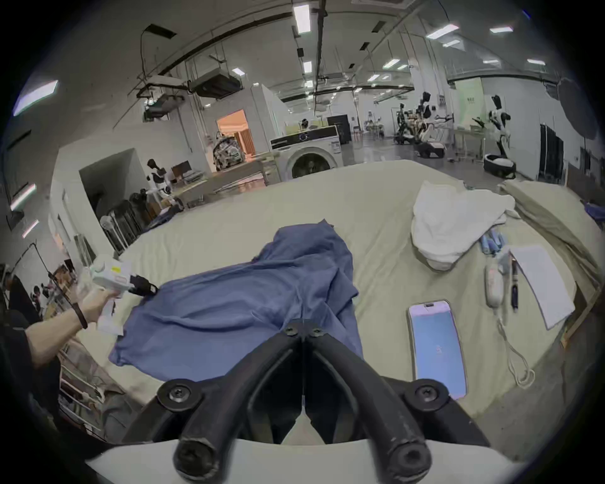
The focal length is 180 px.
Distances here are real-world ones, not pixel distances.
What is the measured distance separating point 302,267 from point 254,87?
22.707 feet

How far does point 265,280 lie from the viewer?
14.41 inches

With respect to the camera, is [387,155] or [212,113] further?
[212,113]

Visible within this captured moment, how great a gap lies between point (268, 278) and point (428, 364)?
0.325 m

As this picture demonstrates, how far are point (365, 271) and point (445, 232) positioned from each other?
7.80 inches

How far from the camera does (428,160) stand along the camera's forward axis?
117.49 inches

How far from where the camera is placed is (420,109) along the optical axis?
2.766 m

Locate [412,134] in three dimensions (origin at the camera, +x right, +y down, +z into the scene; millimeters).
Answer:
(3852, -3759, 4758)

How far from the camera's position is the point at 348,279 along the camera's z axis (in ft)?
0.951

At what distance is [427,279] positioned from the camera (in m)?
0.262

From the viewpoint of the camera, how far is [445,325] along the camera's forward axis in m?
0.185

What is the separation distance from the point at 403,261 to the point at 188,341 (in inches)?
17.64

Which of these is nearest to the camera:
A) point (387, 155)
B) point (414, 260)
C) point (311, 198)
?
point (414, 260)

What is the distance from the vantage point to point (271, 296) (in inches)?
12.79

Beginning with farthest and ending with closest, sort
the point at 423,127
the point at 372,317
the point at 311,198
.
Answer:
the point at 423,127 > the point at 311,198 > the point at 372,317

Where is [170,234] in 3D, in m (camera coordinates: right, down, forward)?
(-0.713, -0.043, 0.800)

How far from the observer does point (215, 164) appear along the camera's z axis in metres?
1.378

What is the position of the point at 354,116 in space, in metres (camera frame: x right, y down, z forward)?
(2.200, -5.318, 6.150)

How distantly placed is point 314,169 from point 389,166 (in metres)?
0.817

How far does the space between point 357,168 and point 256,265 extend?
0.809m

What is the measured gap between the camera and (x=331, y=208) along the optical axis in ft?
1.877

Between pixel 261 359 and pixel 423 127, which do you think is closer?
pixel 261 359

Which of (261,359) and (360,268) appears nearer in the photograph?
(261,359)
